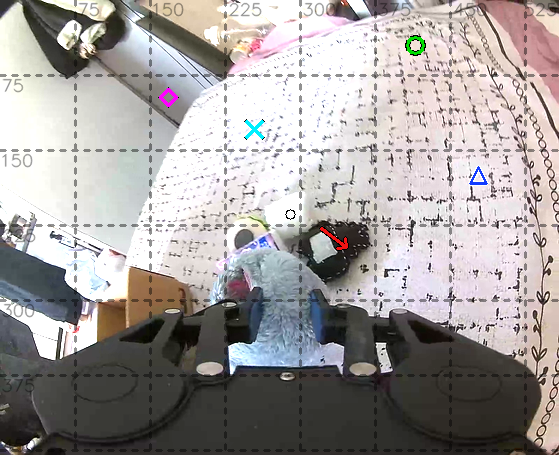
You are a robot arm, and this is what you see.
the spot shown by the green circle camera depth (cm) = 27.7
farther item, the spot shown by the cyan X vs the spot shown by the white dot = spot shown by the cyan X
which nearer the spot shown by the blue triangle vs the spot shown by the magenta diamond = spot shown by the blue triangle
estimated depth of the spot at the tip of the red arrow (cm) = 21.7
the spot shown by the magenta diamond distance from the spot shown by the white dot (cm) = 151.6
